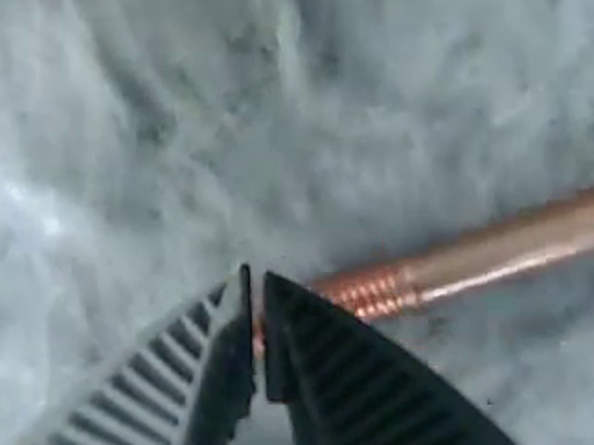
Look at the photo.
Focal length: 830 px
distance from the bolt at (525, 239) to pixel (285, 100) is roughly 0.048 m
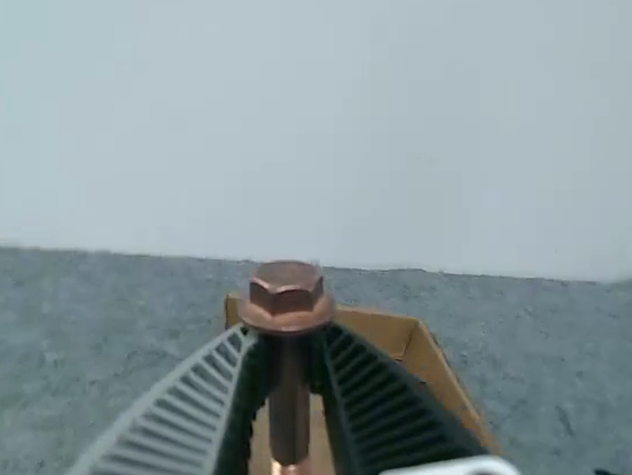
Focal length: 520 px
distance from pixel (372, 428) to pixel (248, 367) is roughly 0.029 m
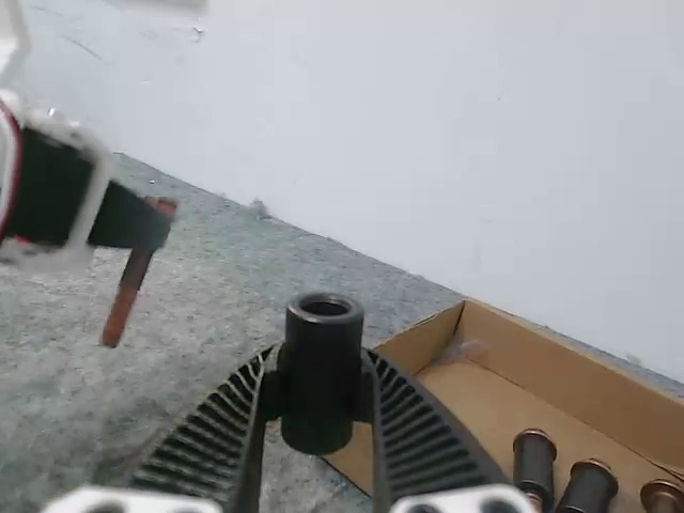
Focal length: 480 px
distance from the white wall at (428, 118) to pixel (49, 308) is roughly 0.385 m
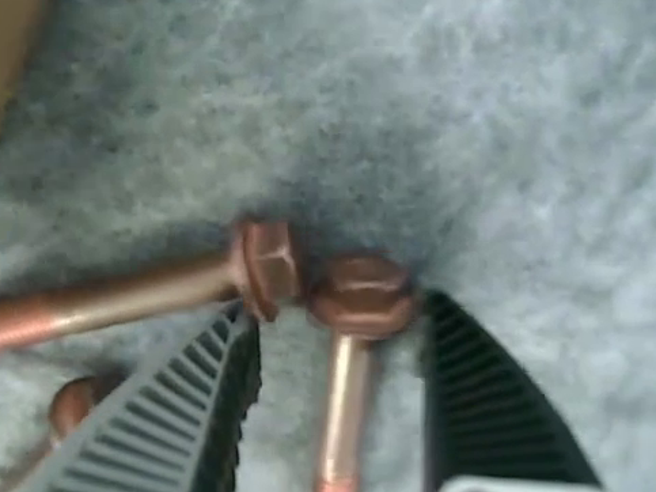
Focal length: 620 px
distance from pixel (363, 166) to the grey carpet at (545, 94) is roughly 0.036 m
